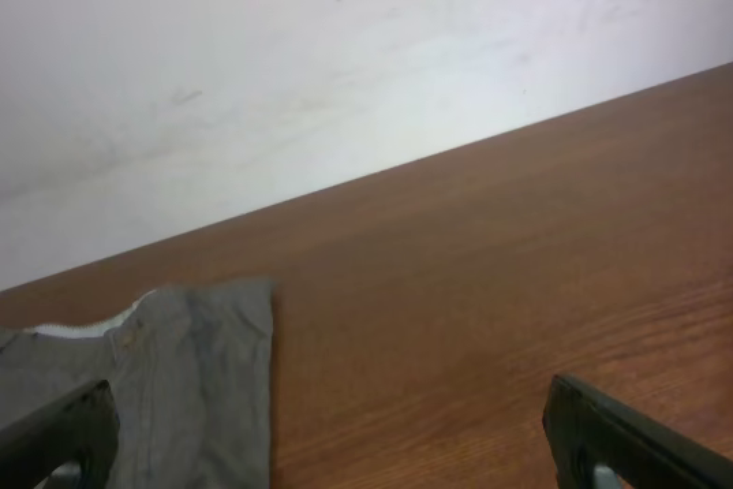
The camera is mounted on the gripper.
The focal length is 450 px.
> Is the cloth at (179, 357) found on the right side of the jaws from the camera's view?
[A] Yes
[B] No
[B] No
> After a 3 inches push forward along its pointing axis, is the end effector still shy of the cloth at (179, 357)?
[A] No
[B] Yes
[B] Yes
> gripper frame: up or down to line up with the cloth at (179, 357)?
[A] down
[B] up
[A] down
